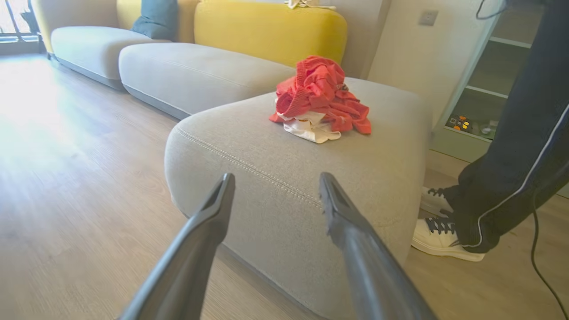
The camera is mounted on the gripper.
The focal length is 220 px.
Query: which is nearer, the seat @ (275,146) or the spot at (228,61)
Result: seat @ (275,146)
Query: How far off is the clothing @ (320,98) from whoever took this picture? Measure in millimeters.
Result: 423
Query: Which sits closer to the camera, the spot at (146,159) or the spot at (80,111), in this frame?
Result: spot at (146,159)
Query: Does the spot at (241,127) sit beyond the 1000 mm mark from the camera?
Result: No.
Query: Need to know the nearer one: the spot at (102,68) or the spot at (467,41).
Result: spot at (467,41)
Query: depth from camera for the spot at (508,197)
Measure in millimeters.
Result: 508
